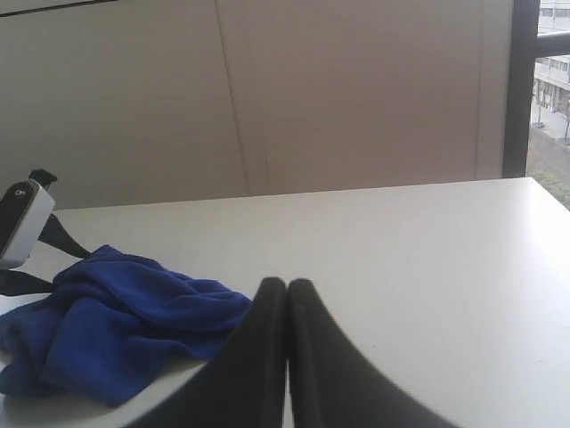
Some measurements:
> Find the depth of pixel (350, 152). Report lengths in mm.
1084 millimeters
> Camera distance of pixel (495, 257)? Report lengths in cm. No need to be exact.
52 centimeters
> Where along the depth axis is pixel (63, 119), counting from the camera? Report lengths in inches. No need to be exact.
41 inches
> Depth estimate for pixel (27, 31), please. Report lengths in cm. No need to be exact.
98 centimeters
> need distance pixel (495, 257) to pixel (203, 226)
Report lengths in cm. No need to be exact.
42 centimeters
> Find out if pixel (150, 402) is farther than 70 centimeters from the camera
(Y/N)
N
